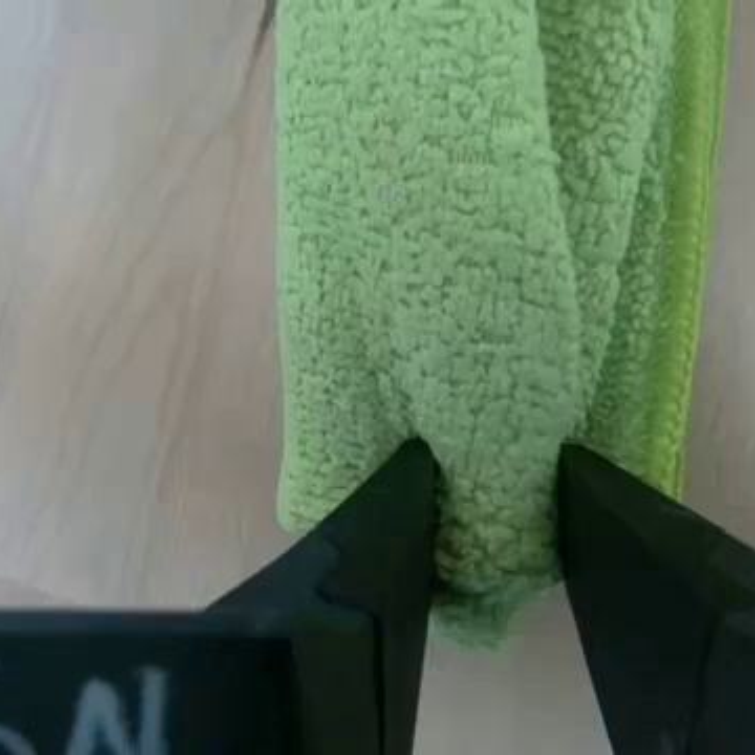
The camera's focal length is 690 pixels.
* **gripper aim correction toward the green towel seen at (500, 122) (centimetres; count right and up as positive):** 0.1, 5.6
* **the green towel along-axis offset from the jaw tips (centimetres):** 0.9
